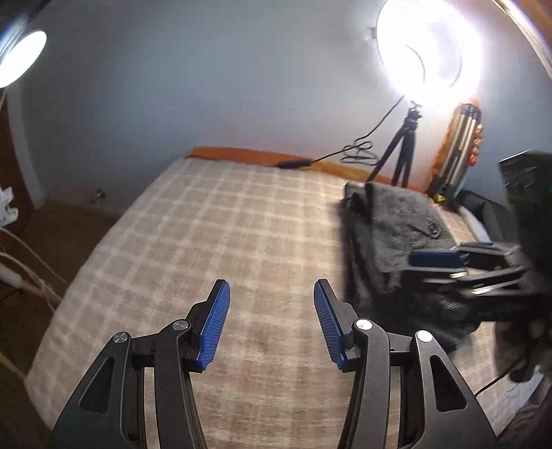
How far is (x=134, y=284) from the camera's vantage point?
20.5cm

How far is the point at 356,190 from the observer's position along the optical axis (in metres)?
0.345

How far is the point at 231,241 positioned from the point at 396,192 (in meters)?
0.274

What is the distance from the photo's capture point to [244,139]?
491mm

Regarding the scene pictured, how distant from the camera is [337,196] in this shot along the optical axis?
38.2 centimetres

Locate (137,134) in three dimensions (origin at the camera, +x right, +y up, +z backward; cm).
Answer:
(-40.7, 28.7, -50.0)

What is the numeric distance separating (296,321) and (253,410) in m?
0.100

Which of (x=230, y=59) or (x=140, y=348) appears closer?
(x=140, y=348)

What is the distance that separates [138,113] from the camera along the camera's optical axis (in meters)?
0.455

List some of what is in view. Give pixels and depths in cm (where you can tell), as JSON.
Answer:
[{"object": "black cable", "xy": [359, 154]}, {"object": "orange strip", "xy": [235, 154], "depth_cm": 48.3}, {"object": "tripod", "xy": [405, 150], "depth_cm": 38.7}, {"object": "pants", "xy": [397, 228]}]

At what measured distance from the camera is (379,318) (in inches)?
7.68

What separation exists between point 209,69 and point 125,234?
400 mm

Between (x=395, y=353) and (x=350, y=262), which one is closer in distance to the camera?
(x=395, y=353)

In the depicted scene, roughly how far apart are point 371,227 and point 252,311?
0.200 meters

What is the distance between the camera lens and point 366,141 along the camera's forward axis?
0.439m

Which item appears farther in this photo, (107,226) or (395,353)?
(107,226)

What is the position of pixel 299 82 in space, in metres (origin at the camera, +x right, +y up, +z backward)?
(0.060, 0.320, -0.380)

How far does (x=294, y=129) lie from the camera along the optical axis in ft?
1.499
